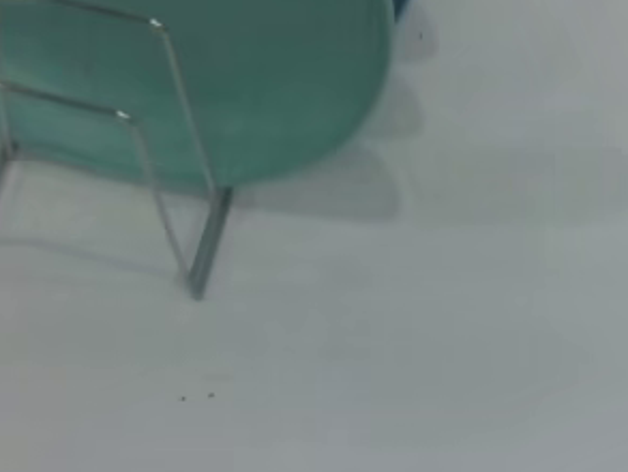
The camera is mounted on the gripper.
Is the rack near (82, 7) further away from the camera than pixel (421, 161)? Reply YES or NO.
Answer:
NO
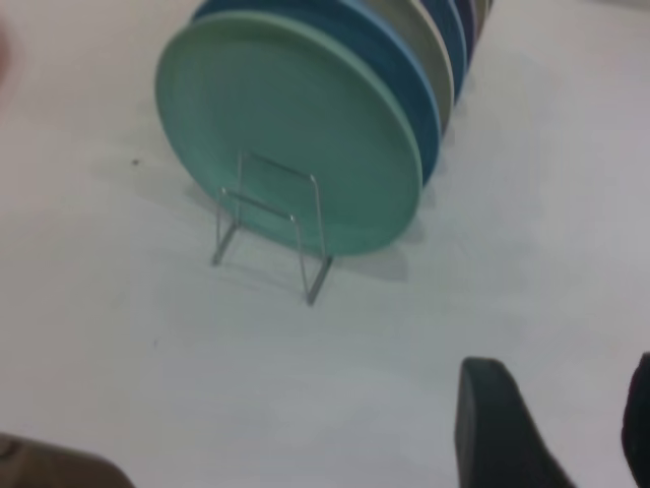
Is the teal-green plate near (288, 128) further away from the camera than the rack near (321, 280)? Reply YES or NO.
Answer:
NO
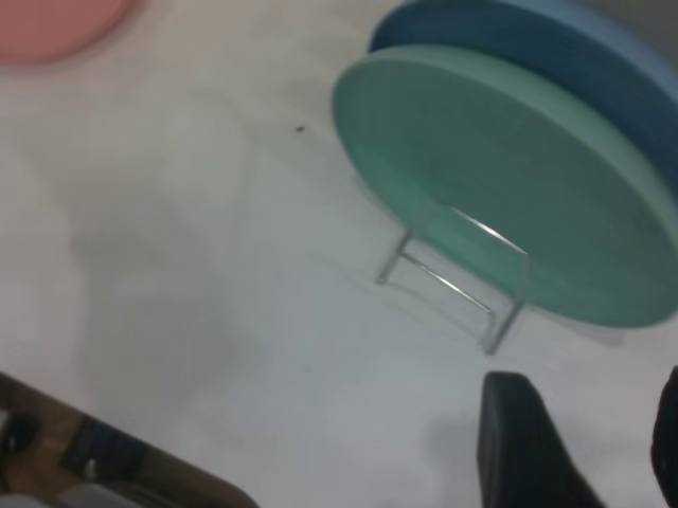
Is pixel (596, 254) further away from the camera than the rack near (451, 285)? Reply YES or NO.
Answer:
NO
